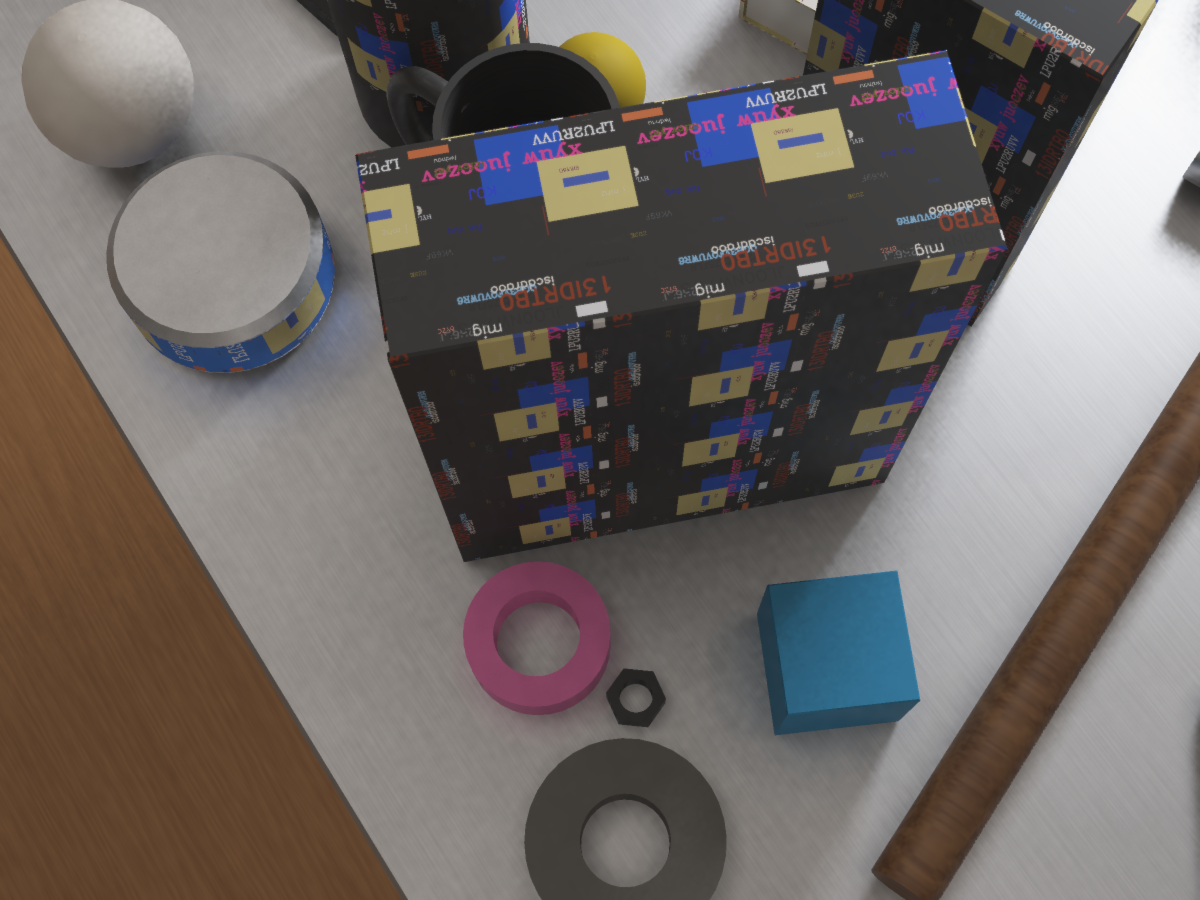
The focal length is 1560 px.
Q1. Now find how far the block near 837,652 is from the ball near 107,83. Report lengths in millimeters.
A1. 350

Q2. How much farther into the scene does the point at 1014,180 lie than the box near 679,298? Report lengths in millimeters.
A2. 117

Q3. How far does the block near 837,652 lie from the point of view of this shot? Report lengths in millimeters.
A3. 541

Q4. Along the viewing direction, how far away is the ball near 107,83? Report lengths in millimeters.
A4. 602

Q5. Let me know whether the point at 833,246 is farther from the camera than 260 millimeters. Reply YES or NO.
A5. YES.

